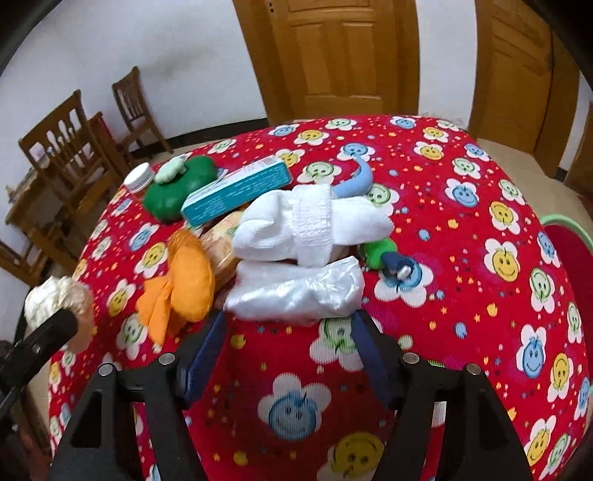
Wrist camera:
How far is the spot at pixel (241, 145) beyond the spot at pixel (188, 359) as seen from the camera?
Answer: 19.6 cm
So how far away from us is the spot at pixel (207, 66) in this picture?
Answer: 106.7 cm
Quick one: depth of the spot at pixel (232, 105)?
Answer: 132.8 cm
